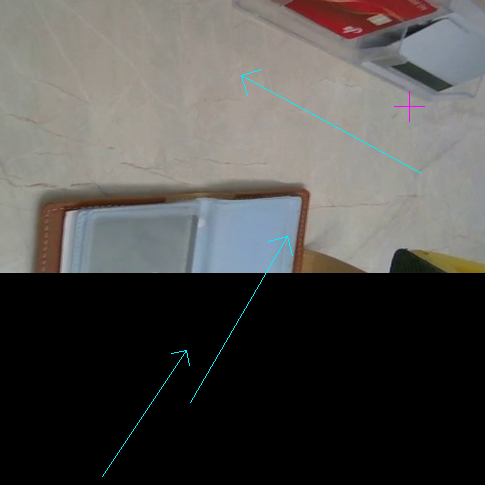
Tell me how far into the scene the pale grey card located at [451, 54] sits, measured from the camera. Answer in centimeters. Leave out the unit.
24.9

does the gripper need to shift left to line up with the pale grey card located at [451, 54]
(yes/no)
no

